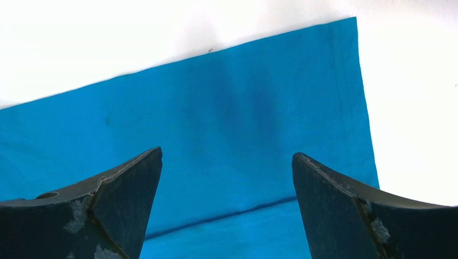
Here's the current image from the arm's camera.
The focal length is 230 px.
range to the blue cloth at (256, 102) from gripper tips ... 0.083 metres
